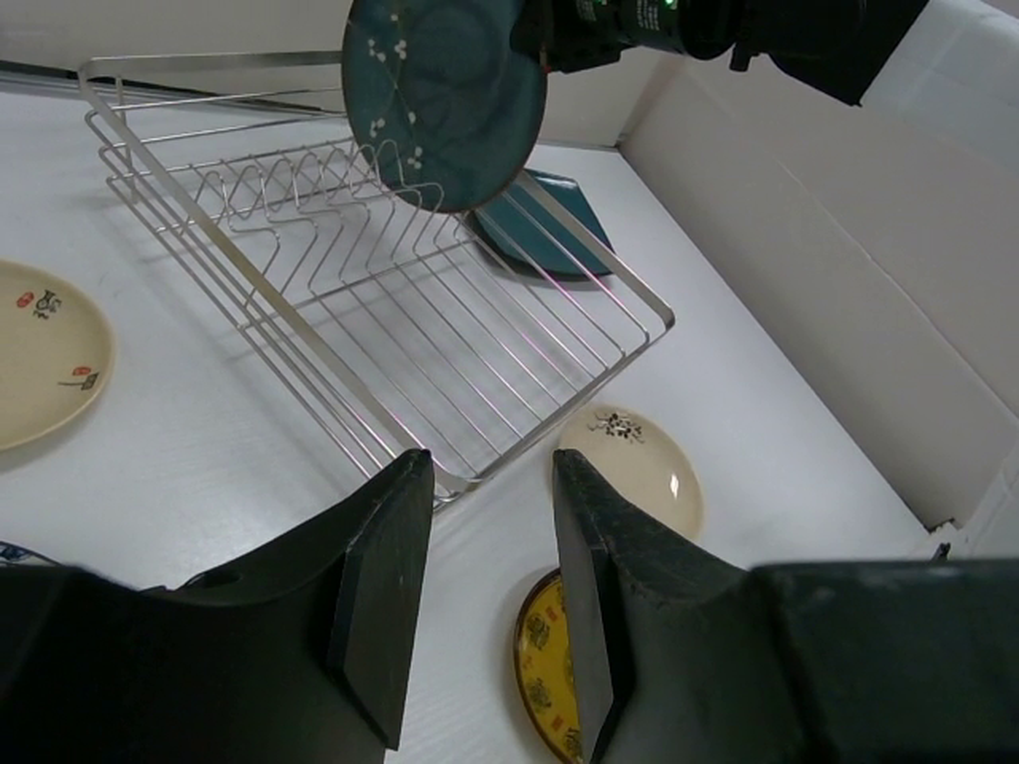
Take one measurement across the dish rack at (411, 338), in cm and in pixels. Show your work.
Actual span: about 41.3 cm
Opposite edges: (224, 55), (547, 432)
Span in pixels = sqrt((547 - 224)^2 + (432 - 55)^2) = 496 px
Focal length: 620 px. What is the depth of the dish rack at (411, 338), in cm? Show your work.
Distance from the camera = focal length * actual span / span in pixels = 620 * 41.3 / 496 = 51.6 cm
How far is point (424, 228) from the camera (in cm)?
63.0
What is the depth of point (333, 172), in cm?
64.4
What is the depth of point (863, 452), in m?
0.819
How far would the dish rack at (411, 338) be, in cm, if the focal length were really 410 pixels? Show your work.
Distance from the camera = focal length * actual span / span in pixels = 410 * 41.3 / 496 = 34.1 cm
